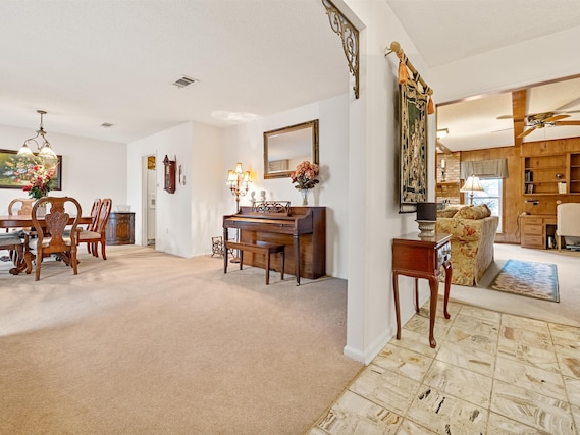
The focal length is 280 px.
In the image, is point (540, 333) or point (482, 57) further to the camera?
point (482, 57)

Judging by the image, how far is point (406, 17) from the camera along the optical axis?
2127 millimetres

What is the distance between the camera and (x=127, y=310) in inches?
100

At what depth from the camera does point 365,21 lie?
5.55 ft

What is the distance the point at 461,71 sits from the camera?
8.83 feet

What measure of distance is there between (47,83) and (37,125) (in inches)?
101

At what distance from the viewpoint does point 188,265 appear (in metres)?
4.41

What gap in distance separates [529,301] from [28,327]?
4.47 m

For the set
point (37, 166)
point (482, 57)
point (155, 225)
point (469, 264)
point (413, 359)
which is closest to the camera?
point (413, 359)

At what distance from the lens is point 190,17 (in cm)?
220

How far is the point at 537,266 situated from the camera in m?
4.31

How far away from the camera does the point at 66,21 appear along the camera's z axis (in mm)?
2266

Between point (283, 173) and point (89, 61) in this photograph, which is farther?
point (283, 173)

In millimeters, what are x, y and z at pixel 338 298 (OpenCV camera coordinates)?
(510, 845, 2880)

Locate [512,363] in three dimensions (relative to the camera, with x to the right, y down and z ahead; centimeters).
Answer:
(136, 89, 168)

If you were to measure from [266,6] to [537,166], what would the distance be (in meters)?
7.75

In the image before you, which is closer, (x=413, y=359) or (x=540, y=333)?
(x=413, y=359)

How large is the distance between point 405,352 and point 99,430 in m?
1.68

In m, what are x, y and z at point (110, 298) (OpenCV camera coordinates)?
(-1.81, 0.82, 2.84)

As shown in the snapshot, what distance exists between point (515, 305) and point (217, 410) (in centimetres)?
285

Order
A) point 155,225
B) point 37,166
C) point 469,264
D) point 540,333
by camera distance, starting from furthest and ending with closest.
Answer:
point 155,225, point 37,166, point 469,264, point 540,333

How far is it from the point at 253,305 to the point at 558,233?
21.8 feet

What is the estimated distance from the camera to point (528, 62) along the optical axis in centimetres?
237
